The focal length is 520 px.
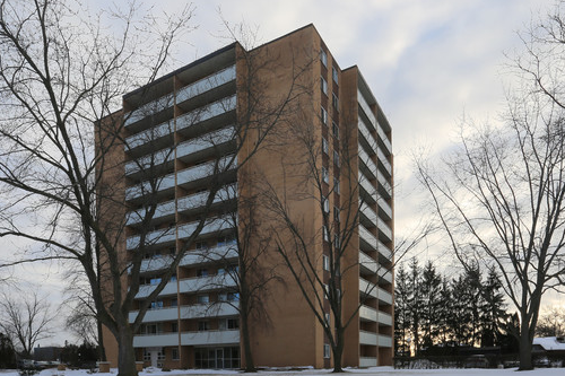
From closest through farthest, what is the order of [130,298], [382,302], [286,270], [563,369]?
1. [130,298]
2. [563,369]
3. [286,270]
4. [382,302]

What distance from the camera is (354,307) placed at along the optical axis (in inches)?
1968

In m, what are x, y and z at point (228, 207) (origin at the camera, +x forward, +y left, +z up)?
(26.99, 2.81, -1.00)

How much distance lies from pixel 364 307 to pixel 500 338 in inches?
1229

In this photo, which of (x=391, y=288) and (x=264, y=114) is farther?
(x=391, y=288)

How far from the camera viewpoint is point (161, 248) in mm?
51024

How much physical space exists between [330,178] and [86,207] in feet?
92.8

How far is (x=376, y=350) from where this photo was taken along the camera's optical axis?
5590cm

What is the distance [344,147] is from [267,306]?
1843 centimetres

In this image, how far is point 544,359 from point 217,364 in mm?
29799

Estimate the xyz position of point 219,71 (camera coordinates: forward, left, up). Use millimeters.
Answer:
(44238, 5377, 9956)

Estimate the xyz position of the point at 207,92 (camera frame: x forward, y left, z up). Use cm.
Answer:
(4278, 623, 796)

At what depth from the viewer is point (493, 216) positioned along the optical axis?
29769mm

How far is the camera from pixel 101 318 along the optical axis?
2063 centimetres

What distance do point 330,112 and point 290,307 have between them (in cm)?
1840

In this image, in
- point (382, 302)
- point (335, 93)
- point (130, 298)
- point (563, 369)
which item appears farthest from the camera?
point (382, 302)

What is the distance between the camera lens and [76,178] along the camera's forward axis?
67.0 feet

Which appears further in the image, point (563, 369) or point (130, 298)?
point (563, 369)

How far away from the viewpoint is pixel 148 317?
4863 centimetres

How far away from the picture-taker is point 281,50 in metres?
45.5

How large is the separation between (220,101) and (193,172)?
2479 centimetres

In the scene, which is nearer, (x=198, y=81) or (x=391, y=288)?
(x=198, y=81)

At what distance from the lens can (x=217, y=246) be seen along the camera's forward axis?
45719mm
